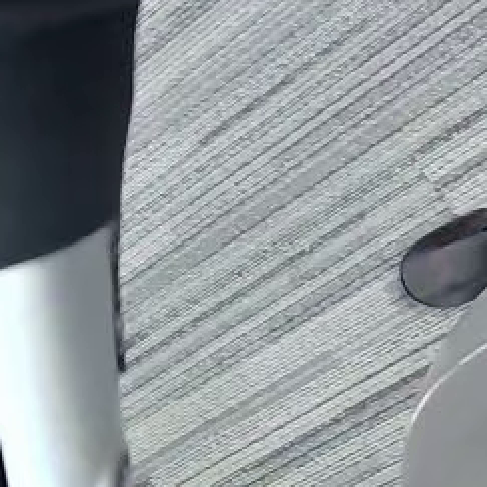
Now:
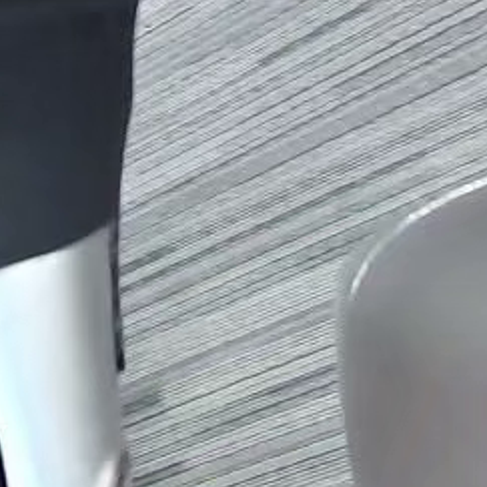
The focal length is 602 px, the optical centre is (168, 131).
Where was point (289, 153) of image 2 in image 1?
[238, 229]
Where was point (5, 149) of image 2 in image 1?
on the gripper
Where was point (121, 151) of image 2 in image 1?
on the gripper
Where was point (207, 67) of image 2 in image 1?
[150, 153]
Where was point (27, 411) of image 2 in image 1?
on the gripper
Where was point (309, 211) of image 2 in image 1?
[266, 284]
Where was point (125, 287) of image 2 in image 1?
hidden
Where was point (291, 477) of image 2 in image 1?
out of view
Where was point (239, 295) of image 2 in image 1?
[212, 374]
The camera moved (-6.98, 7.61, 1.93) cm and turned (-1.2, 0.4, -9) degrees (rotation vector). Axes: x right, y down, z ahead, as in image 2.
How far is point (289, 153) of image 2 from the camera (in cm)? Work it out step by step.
Same point in image 1: (238, 229)
Lens distortion: small
Corrected for the turn = (238, 229) rotated by (1.2, -0.4, 9) degrees = (218, 225)
Disparity in y = 225 - 153 = 72 px
Pixels from centre = 225 - 131 = 94 px
Depth = (focal length * move down - pixels from centre * move ahead) / disparity = (602 * 7.61 - 94 * 1.93) / 72 = (4581.22 - 181.42) / 72 = 4399.8 / 72 = 61.1 cm
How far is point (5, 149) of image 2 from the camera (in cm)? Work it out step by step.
Same point in image 1: it moves with the camera, so can't triangulate
Depth: about 5.2 cm
